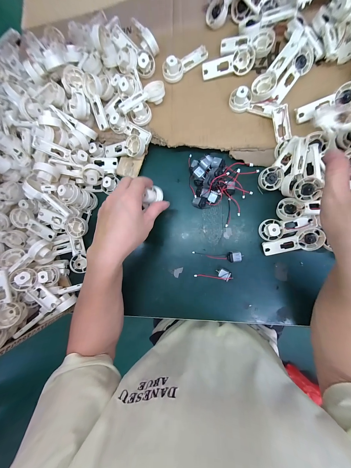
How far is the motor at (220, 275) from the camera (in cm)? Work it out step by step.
Edges: (194, 274), (230, 279)
Physical size ≈ 6.9 cm
Size in the image = √((230 - 194)² + (279 - 274)²) = 36 px
Focal length ≈ 180 px
Distance = focal length × physical size / size in the image = 180 × 6.9 / 36 = 34.5 cm
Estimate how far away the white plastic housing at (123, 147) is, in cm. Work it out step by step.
Edges: (105, 147), (145, 147)
Physical size ≈ 8.2 cm
Size in the image = 145 - 105 = 40 px
Distance = focal length × physical size / size in the image = 180 × 8.2 / 40 = 36.9 cm
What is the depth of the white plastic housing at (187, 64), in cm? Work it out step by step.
Edges: (164, 78), (204, 46)
Physical size ≈ 9.9 cm
Size in the image = √((204 - 164)² + (78 - 46)²) = 51 px
Distance = focal length × physical size / size in the image = 180 × 9.9 / 51 = 34.9 cm
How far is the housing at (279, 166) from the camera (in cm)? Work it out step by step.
Edges: (293, 136), (266, 190)
Physical size ≈ 10.5 cm
Size in the image = √((293 - 266)² + (190 - 136)²) = 60 px
Distance = focal length × physical size / size in the image = 180 × 10.5 / 60 = 31.5 cm
